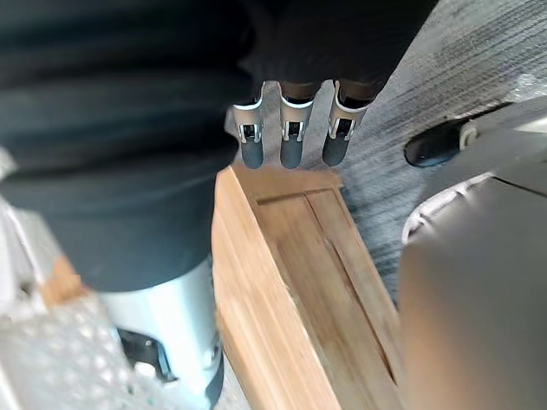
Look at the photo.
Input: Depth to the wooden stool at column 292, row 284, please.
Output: The depth is 0.243 metres.
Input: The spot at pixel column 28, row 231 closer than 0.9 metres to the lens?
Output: yep
